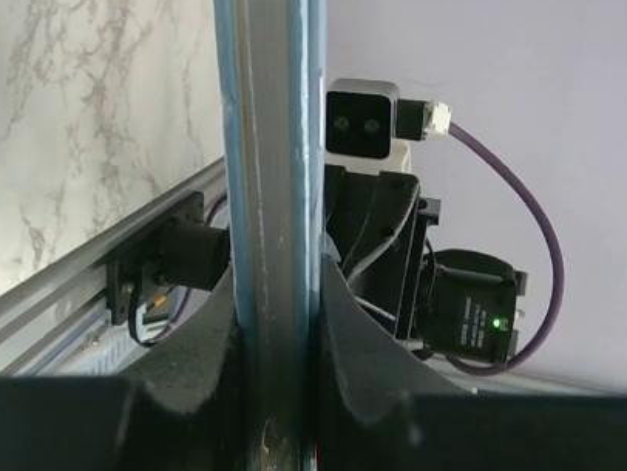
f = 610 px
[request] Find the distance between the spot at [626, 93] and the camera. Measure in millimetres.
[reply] The depth is 748 millimetres.
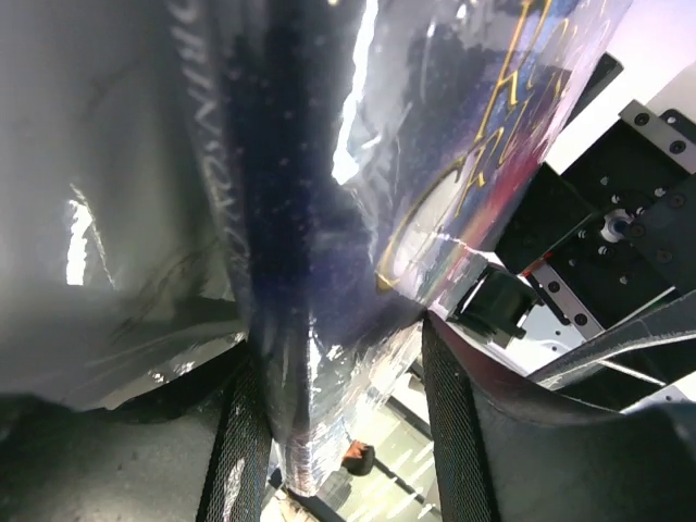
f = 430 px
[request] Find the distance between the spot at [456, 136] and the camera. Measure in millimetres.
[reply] The depth is 77 millimetres.
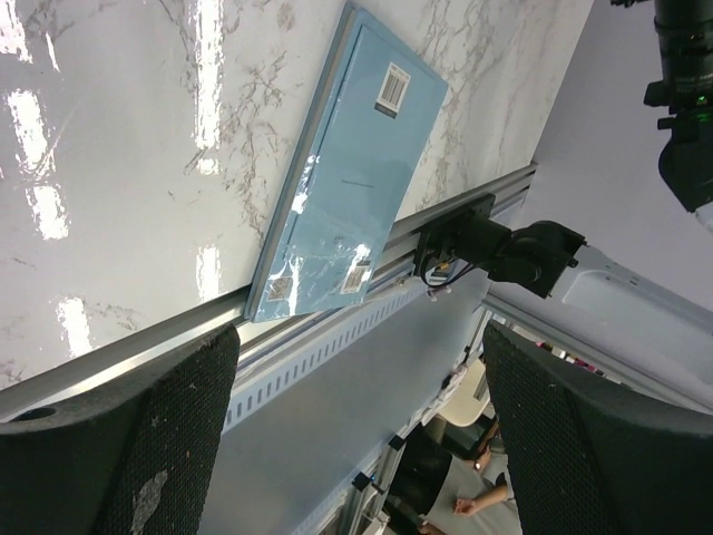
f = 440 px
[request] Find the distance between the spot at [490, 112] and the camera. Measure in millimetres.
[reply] The depth is 507 millimetres.
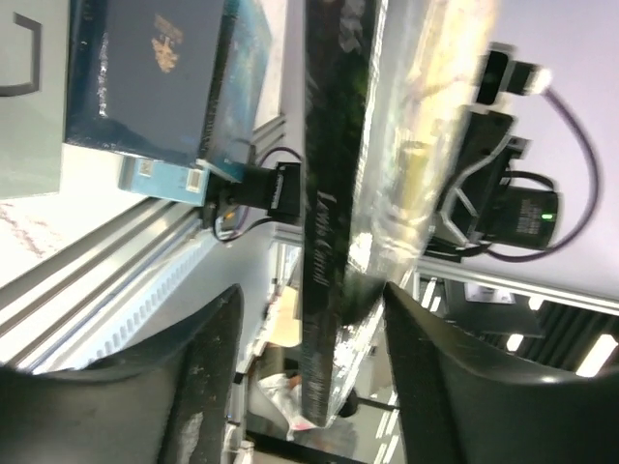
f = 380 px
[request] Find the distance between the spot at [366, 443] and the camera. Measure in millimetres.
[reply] The depth is 4057 millimetres.
